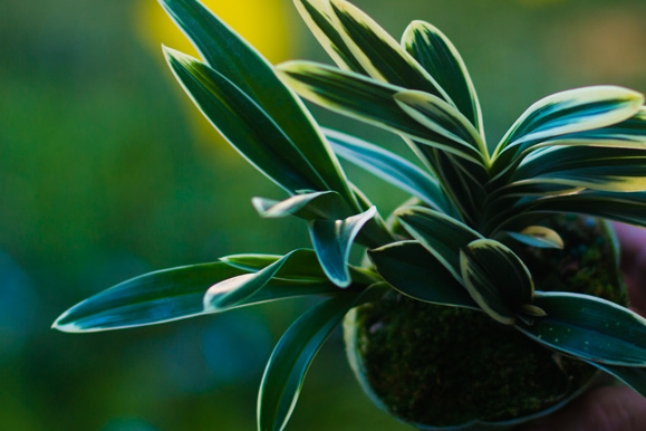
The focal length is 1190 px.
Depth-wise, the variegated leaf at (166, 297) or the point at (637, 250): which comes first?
variegated leaf at (166, 297)
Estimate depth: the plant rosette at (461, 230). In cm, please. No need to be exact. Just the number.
33
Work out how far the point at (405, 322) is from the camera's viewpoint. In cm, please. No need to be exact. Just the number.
37
